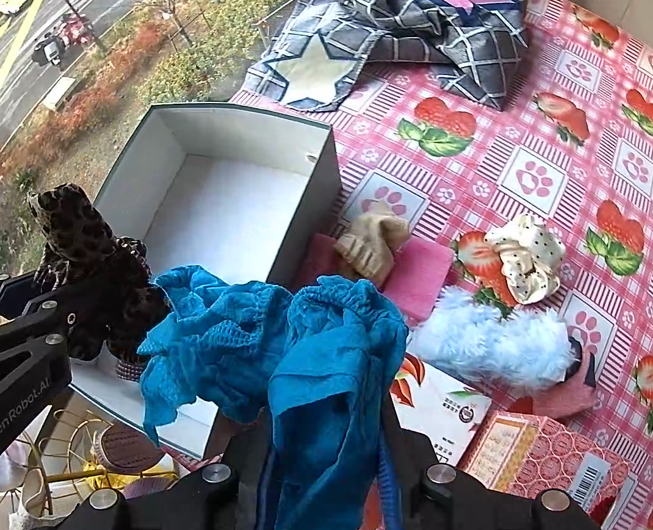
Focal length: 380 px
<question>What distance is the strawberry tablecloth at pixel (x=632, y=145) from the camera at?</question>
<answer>The strawberry tablecloth at pixel (x=632, y=145) is at a depth of 36.7 centimetres.</answer>
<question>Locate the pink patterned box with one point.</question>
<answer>(x=541, y=456)</answer>
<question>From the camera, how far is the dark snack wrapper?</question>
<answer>I can't answer that: there isn't a dark snack wrapper in the photo.</answer>
